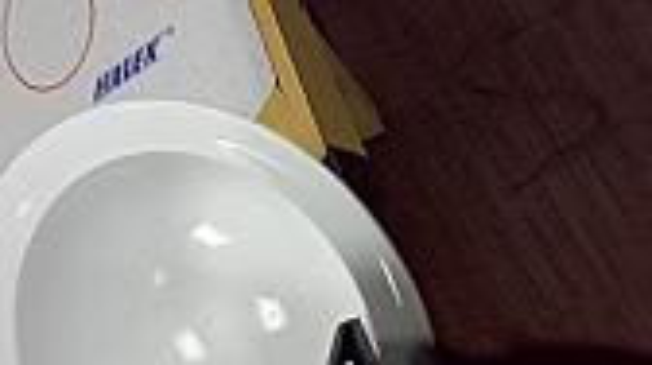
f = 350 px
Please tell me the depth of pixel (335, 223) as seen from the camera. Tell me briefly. Around 14.4 centimeters.
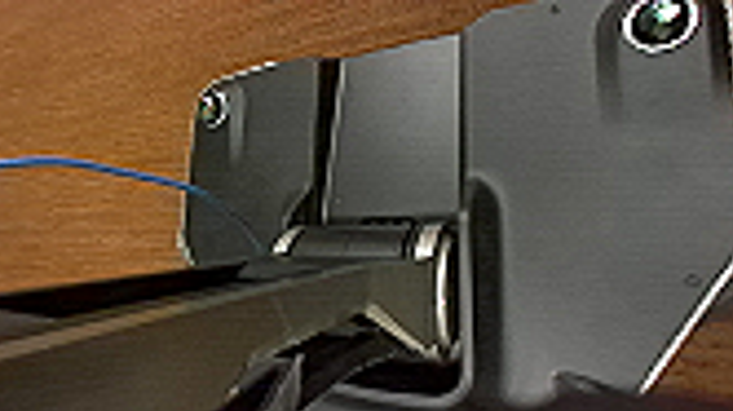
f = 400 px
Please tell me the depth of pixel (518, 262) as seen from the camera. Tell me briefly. Around 38.7 centimeters.
